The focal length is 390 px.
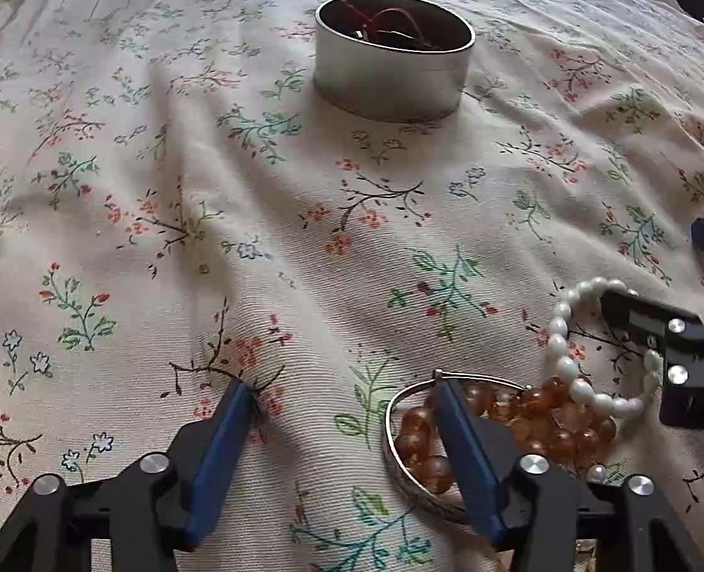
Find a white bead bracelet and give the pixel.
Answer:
(562, 345)

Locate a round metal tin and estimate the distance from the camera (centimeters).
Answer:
(394, 61), 18.0 centimeters

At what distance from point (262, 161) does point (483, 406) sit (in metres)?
0.146

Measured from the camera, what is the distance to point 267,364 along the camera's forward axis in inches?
4.72

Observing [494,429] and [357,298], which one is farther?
[357,298]

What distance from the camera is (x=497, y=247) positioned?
0.162m

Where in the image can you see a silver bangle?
(397, 477)

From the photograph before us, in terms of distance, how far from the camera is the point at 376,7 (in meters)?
0.222

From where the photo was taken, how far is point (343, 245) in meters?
0.160

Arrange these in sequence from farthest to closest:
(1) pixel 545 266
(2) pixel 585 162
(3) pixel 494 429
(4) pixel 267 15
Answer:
(4) pixel 267 15
(2) pixel 585 162
(1) pixel 545 266
(3) pixel 494 429

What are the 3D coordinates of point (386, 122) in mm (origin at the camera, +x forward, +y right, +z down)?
(209, 20, -93)

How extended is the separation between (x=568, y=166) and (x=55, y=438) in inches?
11.12

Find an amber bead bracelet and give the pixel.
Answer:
(540, 408)

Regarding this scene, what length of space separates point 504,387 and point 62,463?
0.166 meters

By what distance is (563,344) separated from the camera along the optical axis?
0.135 metres

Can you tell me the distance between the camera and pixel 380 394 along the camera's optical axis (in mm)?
128

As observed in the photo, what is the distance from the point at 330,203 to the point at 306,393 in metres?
0.088

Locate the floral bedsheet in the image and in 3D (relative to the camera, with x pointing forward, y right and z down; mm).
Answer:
[152,230], at (173, -98, -27)

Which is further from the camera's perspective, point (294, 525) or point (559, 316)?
point (559, 316)

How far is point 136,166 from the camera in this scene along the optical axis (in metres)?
0.197

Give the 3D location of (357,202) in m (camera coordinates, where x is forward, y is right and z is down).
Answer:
(0.170, 0.002, -0.037)

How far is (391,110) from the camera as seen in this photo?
0.208 metres
